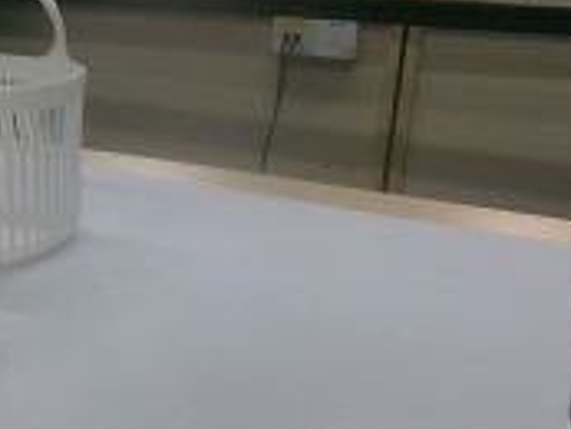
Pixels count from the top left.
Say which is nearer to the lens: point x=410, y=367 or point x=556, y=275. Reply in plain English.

Between point x=556, y=275 and point x=410, y=367, the nearer to the camera turns out to be point x=410, y=367.

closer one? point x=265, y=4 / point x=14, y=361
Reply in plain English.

Weighing point x=265, y=4 against point x=14, y=361 for camera distance, the nearer is point x=14, y=361.

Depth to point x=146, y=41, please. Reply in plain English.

Point x=146, y=41 is at a depth of 162.4 centimeters.

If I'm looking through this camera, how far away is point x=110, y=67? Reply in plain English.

Point x=110, y=67 is at a depth of 166.6 centimeters.

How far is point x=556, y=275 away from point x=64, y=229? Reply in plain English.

Point x=556, y=275 and point x=64, y=229 are 25.5 centimeters apart.

